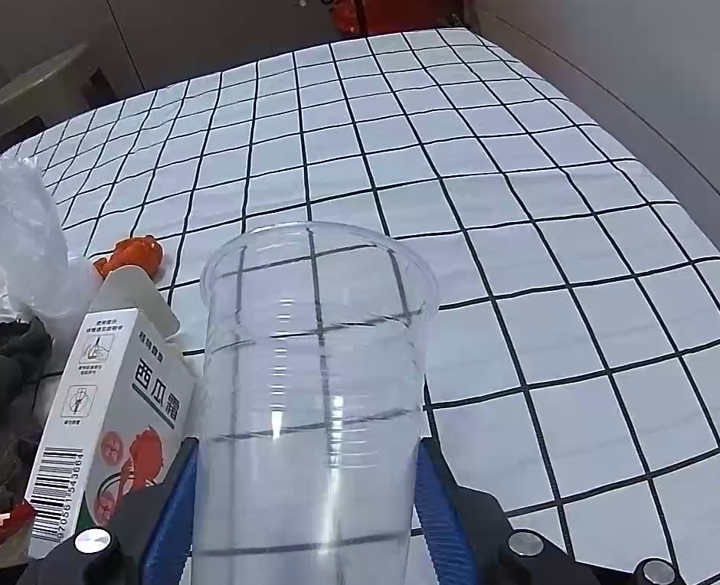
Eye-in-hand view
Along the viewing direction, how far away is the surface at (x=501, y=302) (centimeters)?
About 20.4 cm
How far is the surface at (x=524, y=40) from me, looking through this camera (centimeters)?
About 57.9 cm
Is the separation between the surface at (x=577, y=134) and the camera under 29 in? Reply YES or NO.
YES
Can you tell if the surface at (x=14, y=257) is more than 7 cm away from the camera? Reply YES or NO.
YES
